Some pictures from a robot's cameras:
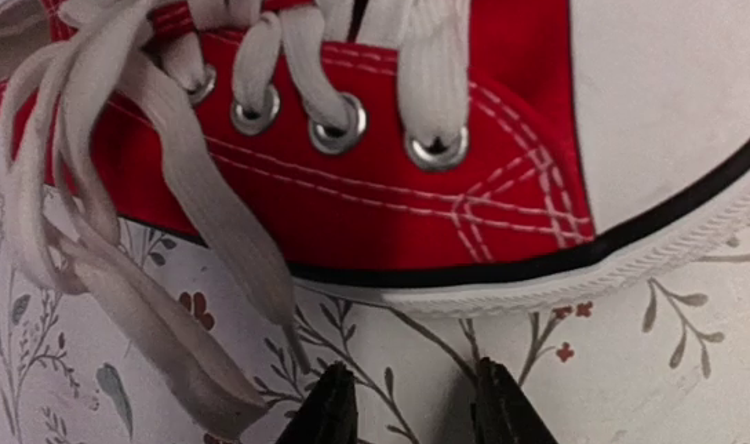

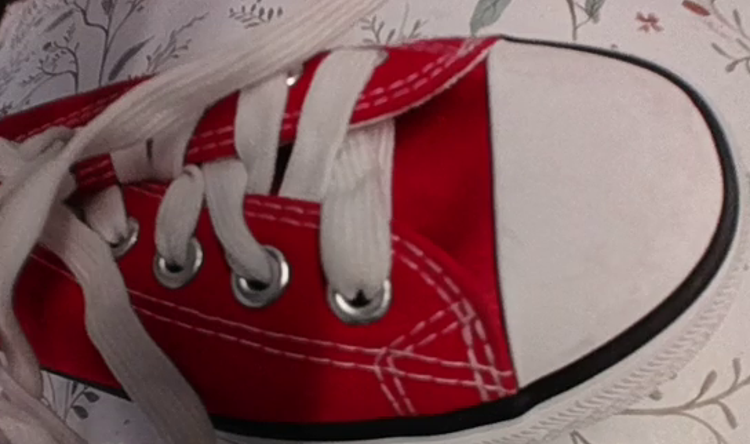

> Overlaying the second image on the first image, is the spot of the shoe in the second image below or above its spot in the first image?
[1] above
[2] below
[2] below
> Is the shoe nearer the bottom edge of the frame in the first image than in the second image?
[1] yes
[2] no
[2] no
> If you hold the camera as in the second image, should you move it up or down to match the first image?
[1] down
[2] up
[1] down
